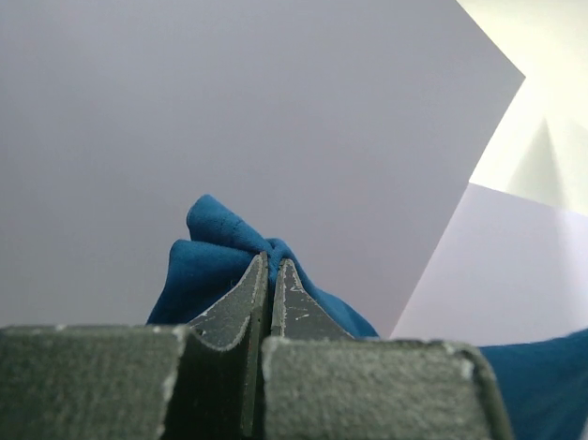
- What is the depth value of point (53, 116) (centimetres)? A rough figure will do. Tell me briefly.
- About 60 centimeters from the camera.
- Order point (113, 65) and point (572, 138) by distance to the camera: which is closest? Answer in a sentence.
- Point (113, 65) is closer.
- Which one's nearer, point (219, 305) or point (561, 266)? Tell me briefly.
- Going with point (219, 305).
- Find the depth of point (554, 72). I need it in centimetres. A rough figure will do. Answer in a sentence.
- The camera is 100 centimeters from point (554, 72).
